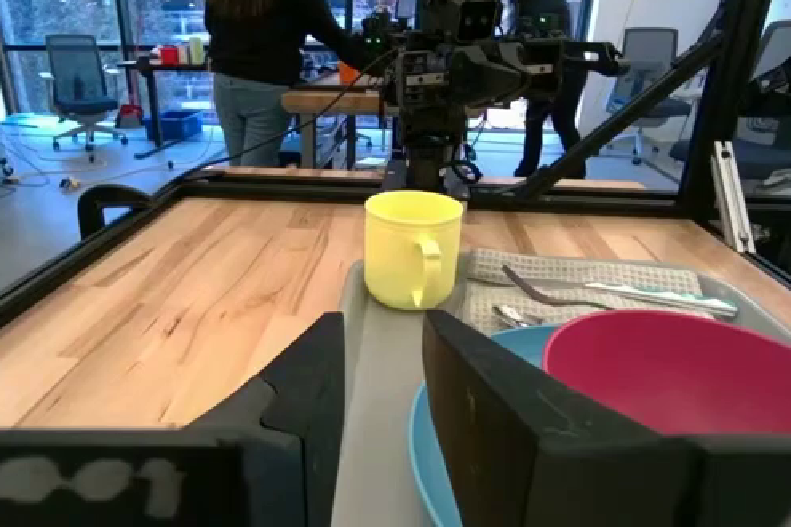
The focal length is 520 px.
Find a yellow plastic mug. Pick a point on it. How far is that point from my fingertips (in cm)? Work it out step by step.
Where the fingertips would meet: at (388, 335), depth ≈ 11.0 cm
Yellow plastic mug: at (421, 270), depth ≈ 42.3 cm
Ahead = object depth - fingertip depth = 42.3 - 11.0 = 31.3 cm
Right of the fingertips ≈ 5.5 cm
Down from the fingertips ≈ 0.2 cm
Total distance = √(ahead² + right² + down²) = √(31.3² + 5.5² + 0.2²) = 31.8 cm
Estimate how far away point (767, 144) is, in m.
2.412
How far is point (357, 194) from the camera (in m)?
0.772
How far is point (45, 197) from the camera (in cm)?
376.3
